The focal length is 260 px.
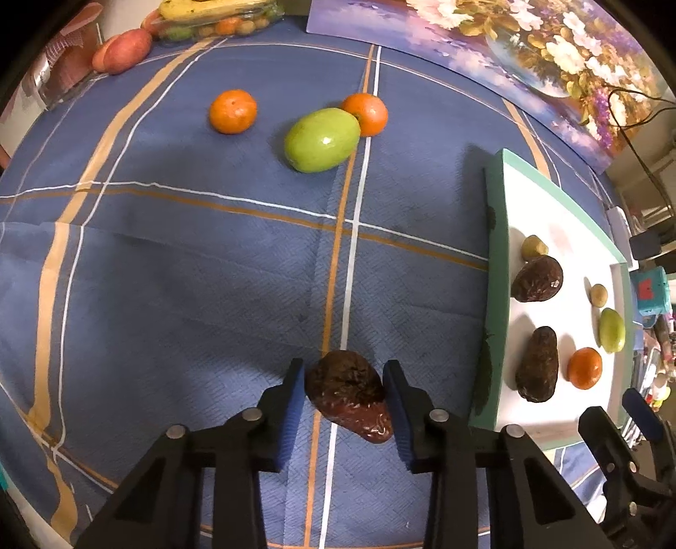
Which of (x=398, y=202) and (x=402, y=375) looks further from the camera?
(x=398, y=202)

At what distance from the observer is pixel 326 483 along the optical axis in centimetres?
11.9

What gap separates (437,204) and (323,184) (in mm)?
81

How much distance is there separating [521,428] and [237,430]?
0.092 meters

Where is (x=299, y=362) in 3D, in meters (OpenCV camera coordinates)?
(-0.019, 0.029, 0.113)

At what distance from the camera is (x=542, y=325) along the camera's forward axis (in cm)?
16.5

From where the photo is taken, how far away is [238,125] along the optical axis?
0.140m

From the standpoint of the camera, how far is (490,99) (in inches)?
8.93

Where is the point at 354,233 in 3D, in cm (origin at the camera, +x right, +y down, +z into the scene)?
(0.7, -3.8, 15.1)

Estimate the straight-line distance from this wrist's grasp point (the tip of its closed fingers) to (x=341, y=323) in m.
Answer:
0.022

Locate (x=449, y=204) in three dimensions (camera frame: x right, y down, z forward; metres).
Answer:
(0.079, -0.067, 0.169)

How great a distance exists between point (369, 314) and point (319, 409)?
0.059m

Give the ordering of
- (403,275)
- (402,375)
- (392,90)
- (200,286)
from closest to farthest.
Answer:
(402,375)
(200,286)
(403,275)
(392,90)

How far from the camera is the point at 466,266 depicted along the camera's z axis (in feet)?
0.531

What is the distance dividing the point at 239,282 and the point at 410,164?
5.67 inches

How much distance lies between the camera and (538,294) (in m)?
0.143

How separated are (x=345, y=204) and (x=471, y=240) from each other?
94 millimetres

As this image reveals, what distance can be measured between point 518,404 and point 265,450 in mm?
179

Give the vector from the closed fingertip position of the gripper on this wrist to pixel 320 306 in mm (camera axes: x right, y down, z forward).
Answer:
(-11, -30, 8)

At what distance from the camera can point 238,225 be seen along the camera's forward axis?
13.9 cm

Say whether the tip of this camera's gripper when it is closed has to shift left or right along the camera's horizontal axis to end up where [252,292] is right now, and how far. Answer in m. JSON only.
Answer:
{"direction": "left", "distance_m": 0.047}

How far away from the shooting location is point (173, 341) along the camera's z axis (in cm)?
12.0

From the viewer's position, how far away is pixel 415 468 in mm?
63

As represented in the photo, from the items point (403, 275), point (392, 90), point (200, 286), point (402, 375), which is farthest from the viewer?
point (392, 90)

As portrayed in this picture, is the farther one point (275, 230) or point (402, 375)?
point (275, 230)

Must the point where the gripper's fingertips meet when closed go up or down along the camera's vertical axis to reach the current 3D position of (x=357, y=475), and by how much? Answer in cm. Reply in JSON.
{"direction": "down", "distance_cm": 6.7}

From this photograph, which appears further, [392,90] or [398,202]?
[392,90]
